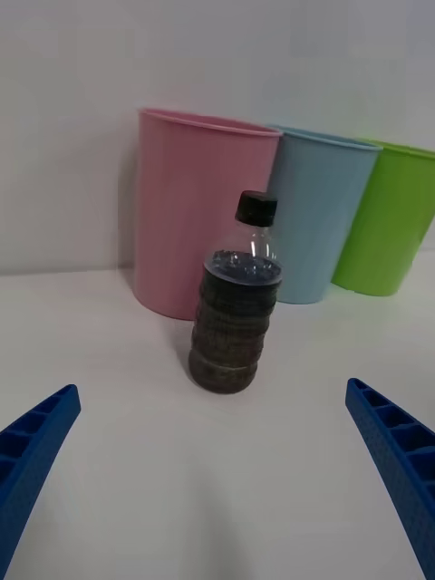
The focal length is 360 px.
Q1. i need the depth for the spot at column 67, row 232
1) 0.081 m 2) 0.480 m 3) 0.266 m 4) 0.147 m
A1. 2

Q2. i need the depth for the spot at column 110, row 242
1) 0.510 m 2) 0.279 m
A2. 1

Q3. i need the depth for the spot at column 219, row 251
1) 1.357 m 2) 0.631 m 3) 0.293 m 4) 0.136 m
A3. 3

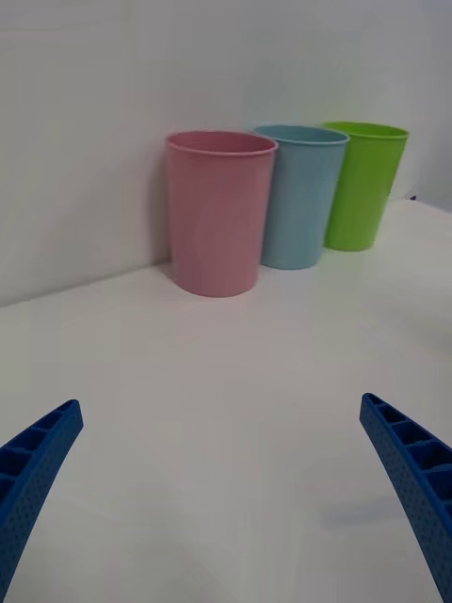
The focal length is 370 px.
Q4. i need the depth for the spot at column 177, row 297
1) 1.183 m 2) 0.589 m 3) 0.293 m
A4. 2

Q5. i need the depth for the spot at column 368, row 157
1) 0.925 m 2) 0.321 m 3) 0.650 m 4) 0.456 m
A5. 3

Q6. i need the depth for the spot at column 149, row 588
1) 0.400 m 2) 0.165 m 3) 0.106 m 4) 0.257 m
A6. 4

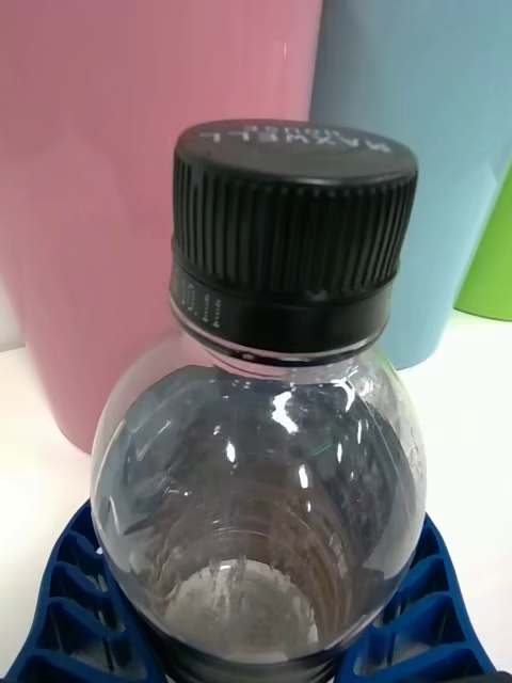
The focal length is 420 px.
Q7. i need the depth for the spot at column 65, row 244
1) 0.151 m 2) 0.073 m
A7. 1

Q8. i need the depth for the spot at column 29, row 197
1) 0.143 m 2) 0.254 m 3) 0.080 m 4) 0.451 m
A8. 1

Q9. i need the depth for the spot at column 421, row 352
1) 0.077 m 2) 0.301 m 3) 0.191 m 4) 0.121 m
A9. 2

